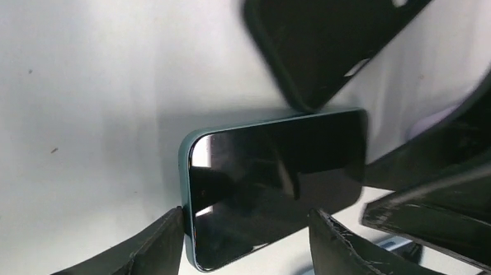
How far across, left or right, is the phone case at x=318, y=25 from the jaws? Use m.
right by 0.040

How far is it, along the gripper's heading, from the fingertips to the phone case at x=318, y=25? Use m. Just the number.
0.097

